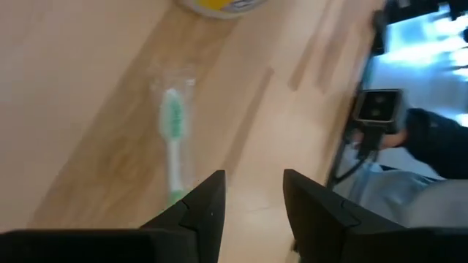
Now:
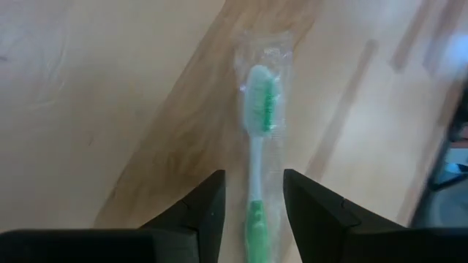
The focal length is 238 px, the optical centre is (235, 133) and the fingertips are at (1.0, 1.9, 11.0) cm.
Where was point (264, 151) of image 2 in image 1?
[179, 153]
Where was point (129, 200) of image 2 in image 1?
[67, 193]
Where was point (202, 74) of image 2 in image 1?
[125, 97]
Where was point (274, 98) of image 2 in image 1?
[181, 113]
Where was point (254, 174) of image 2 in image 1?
[172, 169]
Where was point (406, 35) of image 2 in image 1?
[299, 63]
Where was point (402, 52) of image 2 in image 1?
[297, 75]
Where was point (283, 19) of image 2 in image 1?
[190, 55]
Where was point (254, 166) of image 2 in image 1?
[171, 162]
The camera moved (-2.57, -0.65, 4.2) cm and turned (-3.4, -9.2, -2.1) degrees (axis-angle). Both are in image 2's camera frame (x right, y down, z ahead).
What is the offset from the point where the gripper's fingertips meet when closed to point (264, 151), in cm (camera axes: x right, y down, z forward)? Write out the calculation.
Same point in image 1: (179, 153)
Lens distortion: small
With the camera's turn undone = (179, 153) rotated by (3.4, 9.2, 2.1) degrees = (218, 137)
Disparity in x = 218 - 264 = -46 px
Pixels from centre = 218 - 235 = -17 px
Depth = (focal length * move right - pixels from centre * move ahead) / disparity = (238 * (-2.57) - (-17) * 4.2) / (-46) = (-611.66 - (-71.4)) / (-46) = -540.26 / (-46) = 11.7 cm
Right of the camera = (x - centre x) * depth / focal length = (264 - 235) * 11.7 / 238 = 1.4 cm
Down from the camera = (y - centre y) * depth / focal length = (151 - 133) * 11.7 / 238 = 0.9 cm
Offset = (right, down, depth) - fingertips = (1.4, 0.9, 11.7) - (1.0, 1.9, 11.0) = (0.4, -1.0, 0.7) cm
Between the fingers? maybe
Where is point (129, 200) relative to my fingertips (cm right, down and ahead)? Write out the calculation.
Same point in image 1: (67, 193)
Lens distortion: small
With the camera's turn undone = (67, 193) rotated by (3.4, 9.2, 2.1) degrees = (119, 169)
Disparity in y = 169 - 200 = -31 px
Pixels from centre = 169 - 133 = 36 px
Depth = (focal length * move down - pixels from centre * move ahead) / disparity = (238 * (-0.65) - 36 * 4.2) / (-31) = (-154.7 - 151.2) / (-31) = -305.9 / (-31) = 9.9 cm
Right of the camera = (x - centre x) * depth / focal length = (129 - 235) * 9.9 / 238 = -4.4 cm
Down from the camera = (y - centre y) * depth / focal length = (200 - 133) * 9.9 / 238 = 2.8 cm
Offset = (right, down, depth) - fingertips = (-4.4, 2.8, 9.9) - (1.0, 1.9, 11.0) = (-5.4, 0.9, -1.1) cm
Between the fingers? no
